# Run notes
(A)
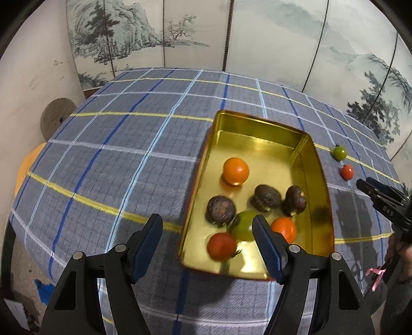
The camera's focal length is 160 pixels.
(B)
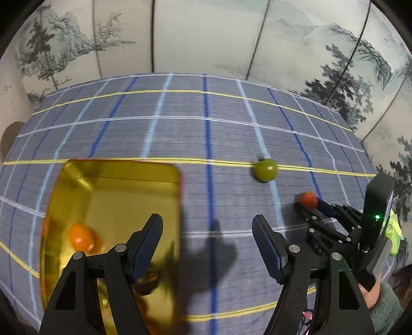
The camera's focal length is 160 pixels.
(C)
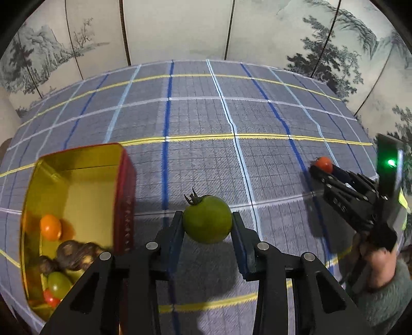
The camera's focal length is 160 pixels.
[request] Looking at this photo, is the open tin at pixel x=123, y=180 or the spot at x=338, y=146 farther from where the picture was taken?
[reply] the spot at x=338, y=146
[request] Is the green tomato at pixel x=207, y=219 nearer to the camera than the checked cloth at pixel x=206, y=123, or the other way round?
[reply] the green tomato
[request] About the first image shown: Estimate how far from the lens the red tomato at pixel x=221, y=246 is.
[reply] 14.8 cm
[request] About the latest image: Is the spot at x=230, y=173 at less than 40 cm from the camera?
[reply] yes
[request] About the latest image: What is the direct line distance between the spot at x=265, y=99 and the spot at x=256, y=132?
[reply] 11.7 cm
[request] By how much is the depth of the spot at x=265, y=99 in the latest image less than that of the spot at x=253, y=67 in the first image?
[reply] 41.0 cm
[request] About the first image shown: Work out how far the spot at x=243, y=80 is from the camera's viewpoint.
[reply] 47.1 cm
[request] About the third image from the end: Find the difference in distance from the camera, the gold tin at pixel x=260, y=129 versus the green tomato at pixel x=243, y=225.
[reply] 10.4 cm
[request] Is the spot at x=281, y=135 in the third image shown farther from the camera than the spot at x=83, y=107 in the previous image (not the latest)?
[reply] no
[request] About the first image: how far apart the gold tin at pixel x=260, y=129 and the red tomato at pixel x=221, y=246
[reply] 20.7 cm
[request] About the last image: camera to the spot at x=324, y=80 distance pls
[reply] 59.9 cm
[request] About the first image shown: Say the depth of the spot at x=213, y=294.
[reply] 13.8 cm
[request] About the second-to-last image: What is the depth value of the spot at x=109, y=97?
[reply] 31.6 cm
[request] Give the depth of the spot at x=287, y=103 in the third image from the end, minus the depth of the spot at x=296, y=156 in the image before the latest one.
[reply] 11.6 cm
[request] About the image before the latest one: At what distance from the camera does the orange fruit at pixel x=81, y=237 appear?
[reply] 13.1 cm
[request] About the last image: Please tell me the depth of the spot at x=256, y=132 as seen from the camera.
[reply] 24.6 cm
